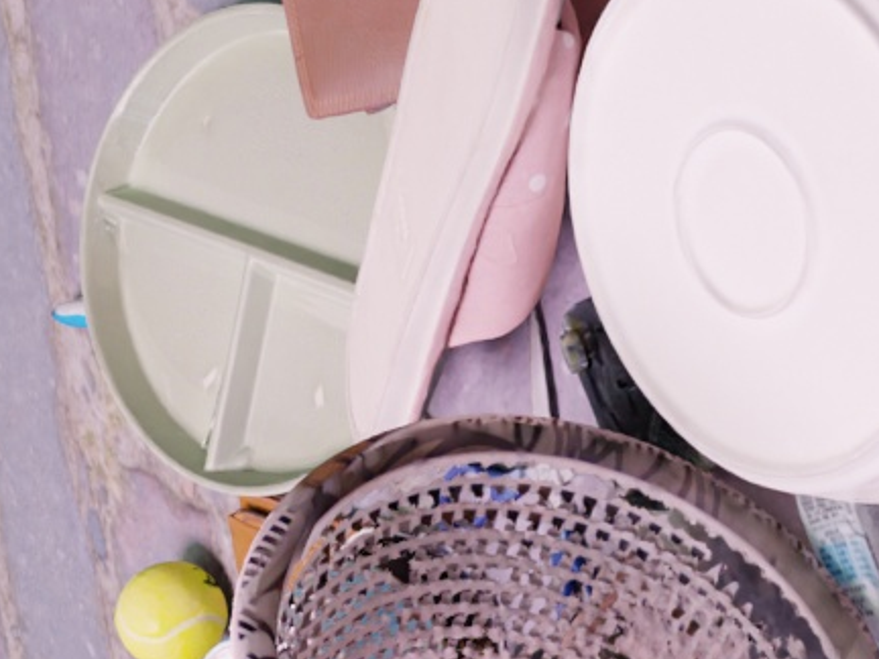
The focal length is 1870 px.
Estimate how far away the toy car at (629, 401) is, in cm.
73.6
